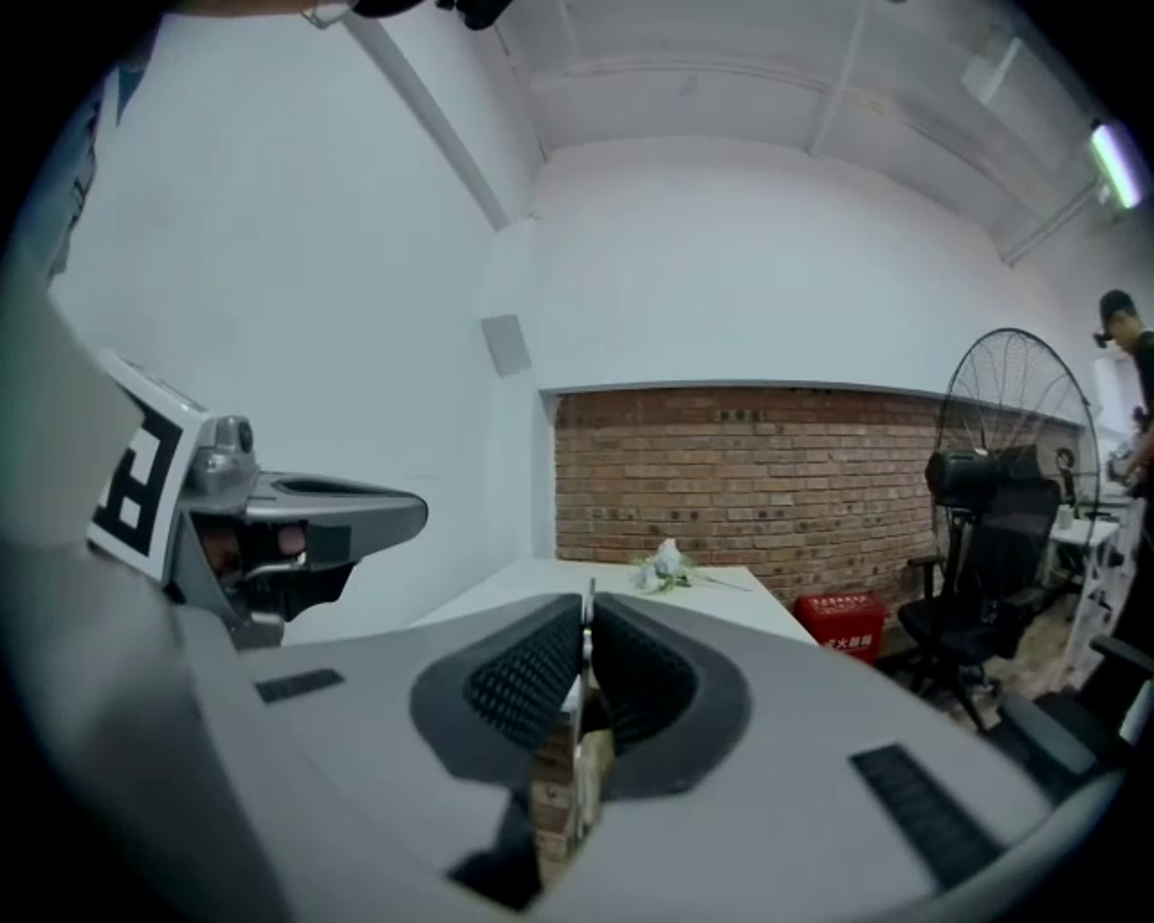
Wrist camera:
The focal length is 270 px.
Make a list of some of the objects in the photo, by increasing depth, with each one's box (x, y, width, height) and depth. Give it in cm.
- white flower: [633, 561, 27, 32], 67.3 cm
- white flower: [653, 539, 30, 38], 68.8 cm

